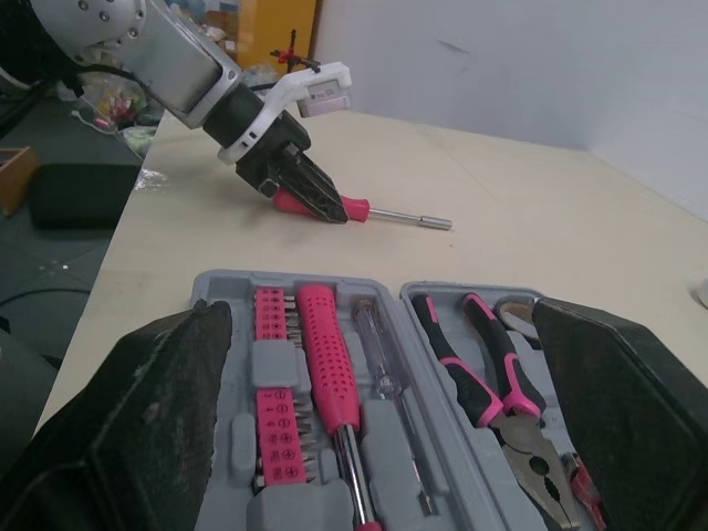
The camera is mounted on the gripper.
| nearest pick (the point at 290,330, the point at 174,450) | The point at 174,450. |
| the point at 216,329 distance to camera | 0.093 m. |
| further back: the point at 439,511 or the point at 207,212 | The point at 207,212. |
